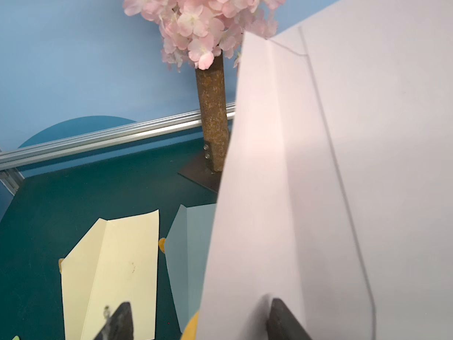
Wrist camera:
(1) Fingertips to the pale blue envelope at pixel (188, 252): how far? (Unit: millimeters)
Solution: ~339 millimeters
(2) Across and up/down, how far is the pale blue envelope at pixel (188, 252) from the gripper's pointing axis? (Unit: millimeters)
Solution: left 20 millimeters, down 228 millimeters
